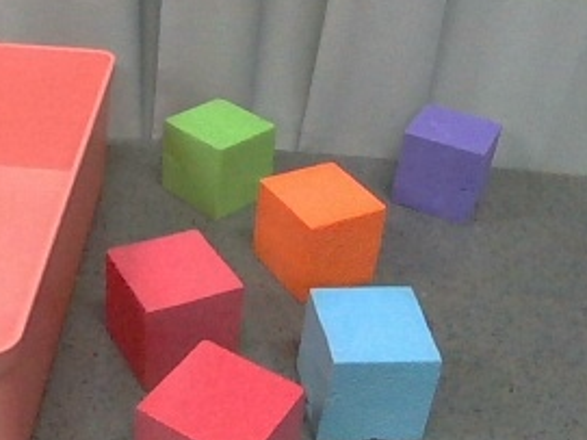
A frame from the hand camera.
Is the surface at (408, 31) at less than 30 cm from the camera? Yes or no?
No.
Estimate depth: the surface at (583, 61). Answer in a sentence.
Its depth is about 69.6 cm.
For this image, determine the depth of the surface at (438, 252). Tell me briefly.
Roughly 63.5 cm.
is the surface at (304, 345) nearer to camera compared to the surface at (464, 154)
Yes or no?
Yes.
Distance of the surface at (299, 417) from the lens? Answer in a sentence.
That's 42.1 cm.
